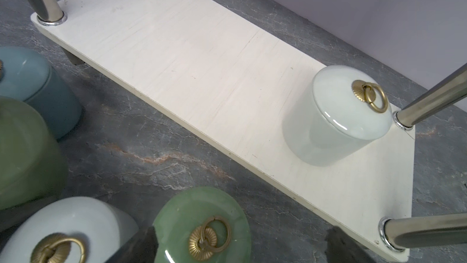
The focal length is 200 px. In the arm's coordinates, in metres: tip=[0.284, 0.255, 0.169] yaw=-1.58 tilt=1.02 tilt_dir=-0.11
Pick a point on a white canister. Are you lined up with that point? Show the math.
White canister: at (338, 117)
Spot straight below the gripper: (225, 246)
Offset right in the image ≈ 0.081 m
Offset up in the image ≈ 0.085 m
Image right, in the arm's axes = (cos(yaw), sin(yaw)) = (cos(-1.58), sin(-1.58)) = (-0.009, -1.000)
Image up, in the arm's axes = (-sin(yaw), cos(yaw)) = (1.000, -0.009)
Move = offset right * image right + offset up * image up = 0.081 * (-0.009, -1.000) + 0.085 * (1.000, -0.009) = (0.084, -0.082) m
Target = tip + move = (0.284, 0.255) + (0.084, -0.082) = (0.368, 0.173) m
Length of the move = sqrt(0.084^2 + (-0.082)^2) = 0.117 m
Lined up (within 0.02 m)? 0.117 >= 0.02, so no
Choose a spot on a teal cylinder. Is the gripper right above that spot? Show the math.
Teal cylinder: at (31, 83)
Spot straight below the gripper: (225, 246)
Offset right in the image ≈ -0.193 m
Offset up in the image ≈ 0.124 m
Image right, in the arm's axes = (cos(yaw), sin(yaw)) = (cos(-1.58), sin(-1.58)) = (-0.009, -1.000)
Image up, in the arm's axes = (-sin(yaw), cos(yaw)) = (1.000, -0.009)
Move = offset right * image right + offset up * image up = -0.193 * (-0.009, -1.000) + 0.124 * (1.000, -0.009) = (0.126, 0.192) m
Target = tip + move = (0.284, 0.255) + (0.126, 0.192) = (0.410, 0.447) m
Length of the move = sqrt(0.126^2 + 0.192^2) = 0.230 m
Lined up (within 0.02 m)? 0.230 >= 0.02, so no
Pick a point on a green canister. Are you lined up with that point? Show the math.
Green canister: at (10, 162)
Spot straight below the gripper: (225, 246)
Offset right in the image ≈ -0.156 m
Offset up in the image ≈ 0.045 m
Image right, in the arm's axes = (cos(yaw), sin(yaw)) = (cos(-1.58), sin(-1.58)) = (-0.009, -1.000)
Image up, in the arm's axes = (-sin(yaw), cos(yaw)) = (1.000, -0.009)
Move = offset right * image right + offset up * image up = -0.156 * (-0.009, -1.000) + 0.045 * (1.000, -0.009) = (0.046, 0.156) m
Target = tip + move = (0.284, 0.255) + (0.046, 0.156) = (0.330, 0.411) m
Length of the move = sqrt(0.046^2 + 0.156^2) = 0.163 m
Lined up (within 0.02 m)? 0.163 >= 0.02, so no
